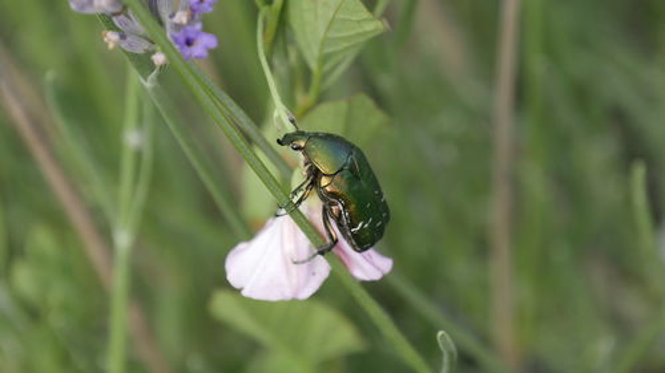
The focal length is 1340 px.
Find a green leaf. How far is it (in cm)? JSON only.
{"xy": [290, 325], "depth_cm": 21.3}
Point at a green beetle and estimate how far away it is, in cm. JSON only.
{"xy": [341, 187], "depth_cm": 15.3}
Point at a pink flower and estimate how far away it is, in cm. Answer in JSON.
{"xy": [290, 246], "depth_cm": 15.7}
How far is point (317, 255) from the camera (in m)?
0.15
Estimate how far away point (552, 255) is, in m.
0.26
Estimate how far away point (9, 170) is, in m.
0.28
